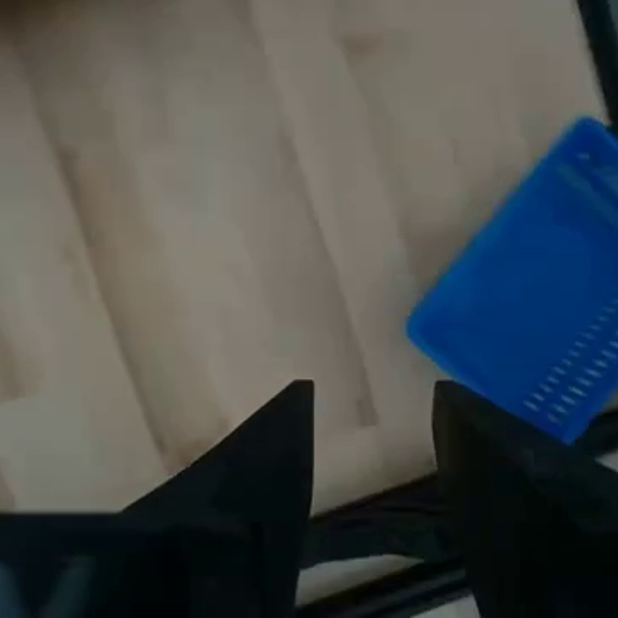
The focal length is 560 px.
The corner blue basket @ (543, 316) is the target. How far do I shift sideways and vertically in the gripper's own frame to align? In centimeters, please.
Right: 12.3 cm, down: 6.6 cm
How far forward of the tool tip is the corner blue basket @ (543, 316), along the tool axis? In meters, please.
~0.234 m
